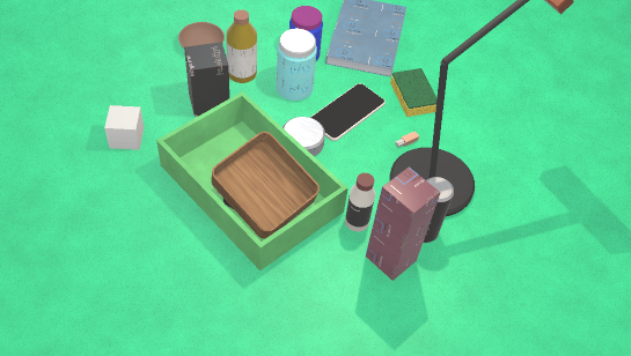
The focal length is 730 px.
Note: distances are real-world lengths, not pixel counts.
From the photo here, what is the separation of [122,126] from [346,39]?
53.5 cm

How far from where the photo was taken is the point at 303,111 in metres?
1.505

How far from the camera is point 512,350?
3.960ft

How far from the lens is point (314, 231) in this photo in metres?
1.320

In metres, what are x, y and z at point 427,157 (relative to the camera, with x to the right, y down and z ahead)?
(0.218, -0.039, 1.428)

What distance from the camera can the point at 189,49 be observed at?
4.626 feet

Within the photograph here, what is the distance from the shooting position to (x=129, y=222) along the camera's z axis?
1.309m

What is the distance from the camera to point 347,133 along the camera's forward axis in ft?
4.844

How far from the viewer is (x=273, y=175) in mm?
1337

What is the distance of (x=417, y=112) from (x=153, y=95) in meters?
0.542

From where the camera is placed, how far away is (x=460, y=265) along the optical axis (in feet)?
4.275

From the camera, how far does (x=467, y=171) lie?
141.4 centimetres

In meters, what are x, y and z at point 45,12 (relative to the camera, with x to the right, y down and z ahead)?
(-0.600, -0.369, 1.635)

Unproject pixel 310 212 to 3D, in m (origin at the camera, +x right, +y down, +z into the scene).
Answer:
(-0.008, 0.059, 1.259)

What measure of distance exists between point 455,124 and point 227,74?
0.475 metres
